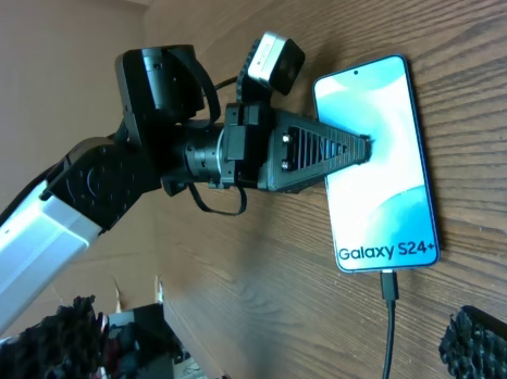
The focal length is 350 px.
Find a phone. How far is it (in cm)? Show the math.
Pixel: (379, 193)
Opposite edges: (362, 65), (389, 268)
Size in pixels = sqrt((389 - 362)^2 + (268 - 65)^2) = 205 px
Real size: about 16.1 cm
Distance = focal length * real size / size in pixels = 350 * 16.1 / 205 = 27.5 cm
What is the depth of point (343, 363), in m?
0.359
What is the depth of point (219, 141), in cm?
29.2
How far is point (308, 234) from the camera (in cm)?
38.8
